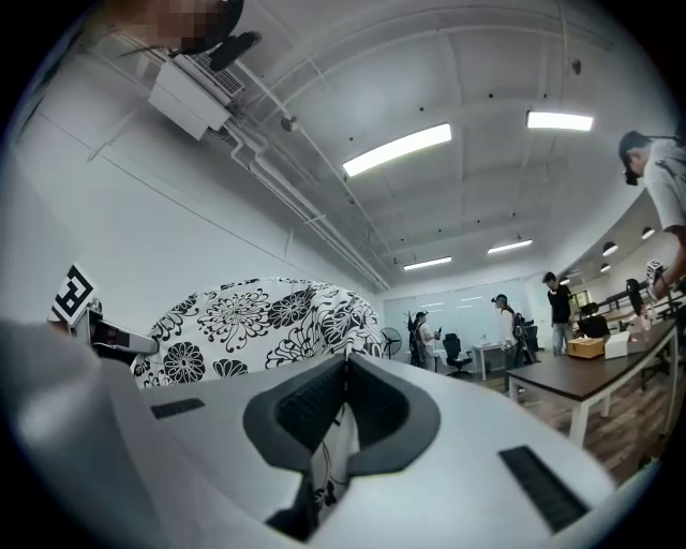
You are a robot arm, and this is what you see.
Distance of the spot at column 222, row 346 relative to the spot at column 282, row 357 (centimeters)? Number only.
8.7
what is distance of the spot at column 222, row 346 to the camera
In centimeters, please. Number only.
16.5
How far is the spot at column 312, row 322 to the spot at column 261, row 331 (centimeters)? Number only.
6.8
What's the depth to the spot at column 281, row 312 (centimeters)? Number only.
19.4
